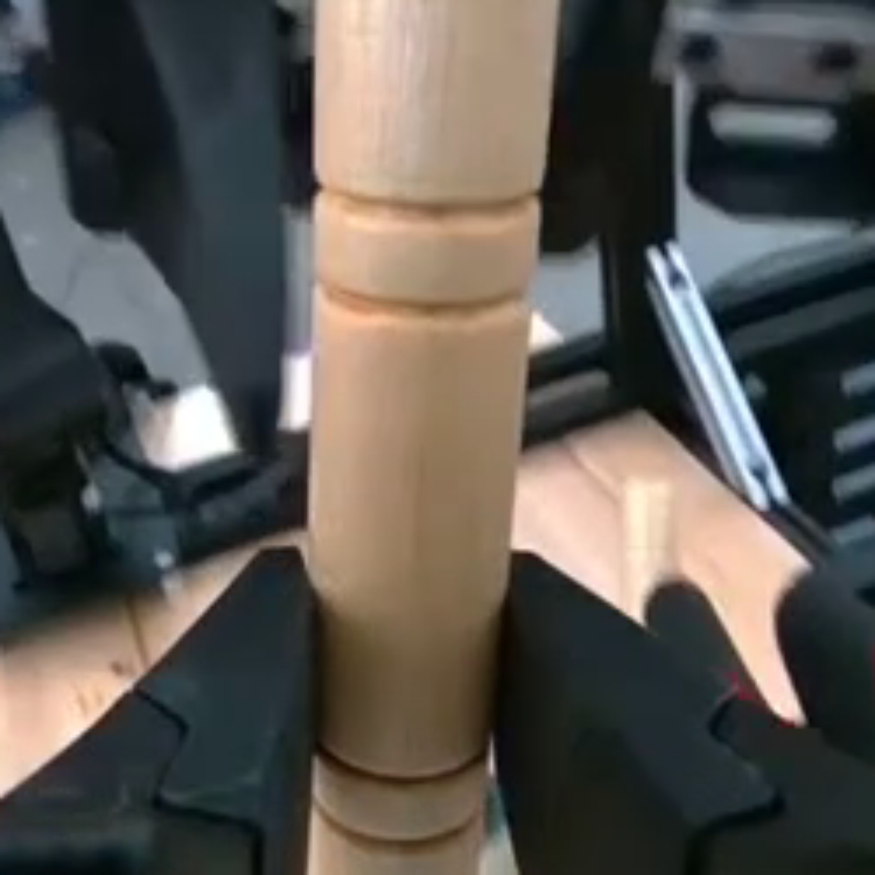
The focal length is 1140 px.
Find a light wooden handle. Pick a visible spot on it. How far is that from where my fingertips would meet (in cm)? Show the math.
Where the fingertips would meet: at (405, 615), depth ≈ 11.0 cm
Light wooden handle: at (435, 22), depth ≈ 7.8 cm
Ahead = object depth − fingertip depth = 7.8 − 11.0 = -3.2 cm
Right of the fingertips ≈ -0.1 cm
Down from the fingertips ≈ -4.6 cm
Distance = √(ahead² + right² + down²) = √((-3.2)² + (-0.1)² + (-4.6)²) = 5.6 cm
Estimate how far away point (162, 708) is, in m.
0.074
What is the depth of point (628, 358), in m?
0.686
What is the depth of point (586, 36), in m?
0.146
